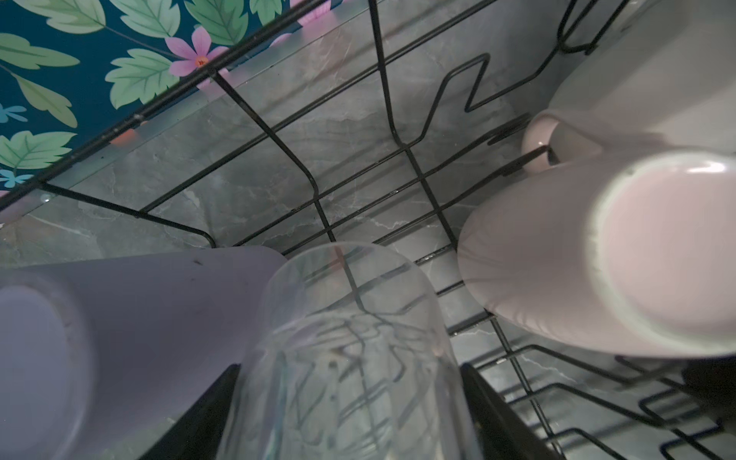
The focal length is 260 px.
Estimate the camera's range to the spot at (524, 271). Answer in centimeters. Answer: The depth is 9.8 centimeters.
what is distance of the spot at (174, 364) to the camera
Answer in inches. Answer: I'd estimate 3.7 inches.
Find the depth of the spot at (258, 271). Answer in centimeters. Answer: Maybe 15.7 centimeters.
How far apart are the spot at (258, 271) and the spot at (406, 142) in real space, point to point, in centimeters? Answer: My estimate is 15.3 centimeters.
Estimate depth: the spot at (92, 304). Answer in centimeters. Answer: Close to 8.0 centimeters.
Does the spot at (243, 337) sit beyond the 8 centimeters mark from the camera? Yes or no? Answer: Yes.
